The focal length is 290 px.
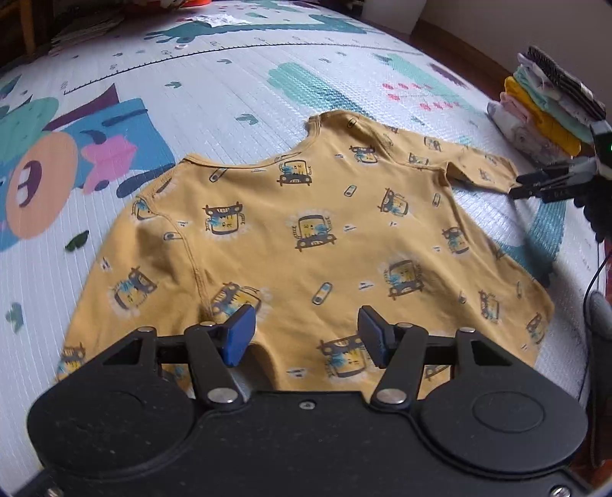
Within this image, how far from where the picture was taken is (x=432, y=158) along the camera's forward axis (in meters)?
0.323

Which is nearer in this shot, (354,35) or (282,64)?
(282,64)

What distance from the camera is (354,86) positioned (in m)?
0.403

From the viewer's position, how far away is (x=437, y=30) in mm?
1092

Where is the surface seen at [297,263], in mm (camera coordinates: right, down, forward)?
(-7, 11, 197)

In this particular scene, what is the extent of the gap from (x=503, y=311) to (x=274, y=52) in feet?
1.751

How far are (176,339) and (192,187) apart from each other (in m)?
0.151

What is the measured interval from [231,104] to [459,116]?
0.433 metres

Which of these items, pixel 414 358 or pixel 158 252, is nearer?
pixel 414 358

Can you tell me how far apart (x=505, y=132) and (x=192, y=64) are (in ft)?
2.037

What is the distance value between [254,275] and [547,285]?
0.344m

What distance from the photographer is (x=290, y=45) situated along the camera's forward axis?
0.480m

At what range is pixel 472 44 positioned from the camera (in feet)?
3.266

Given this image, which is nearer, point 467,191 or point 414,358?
point 414,358

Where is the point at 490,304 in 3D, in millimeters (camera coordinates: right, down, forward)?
(167, 52, 216)

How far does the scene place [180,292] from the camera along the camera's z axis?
163 mm

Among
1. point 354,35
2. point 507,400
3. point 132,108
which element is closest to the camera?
point 507,400

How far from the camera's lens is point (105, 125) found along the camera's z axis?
24.3 cm

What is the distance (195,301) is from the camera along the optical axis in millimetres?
162

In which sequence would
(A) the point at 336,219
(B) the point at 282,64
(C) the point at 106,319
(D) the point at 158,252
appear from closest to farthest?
(C) the point at 106,319
(D) the point at 158,252
(A) the point at 336,219
(B) the point at 282,64

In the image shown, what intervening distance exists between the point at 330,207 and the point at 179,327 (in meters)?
0.148

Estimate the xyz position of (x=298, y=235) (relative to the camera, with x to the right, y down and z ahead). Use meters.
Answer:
(-0.007, -0.009, 0.210)

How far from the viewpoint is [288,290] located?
18.4 cm
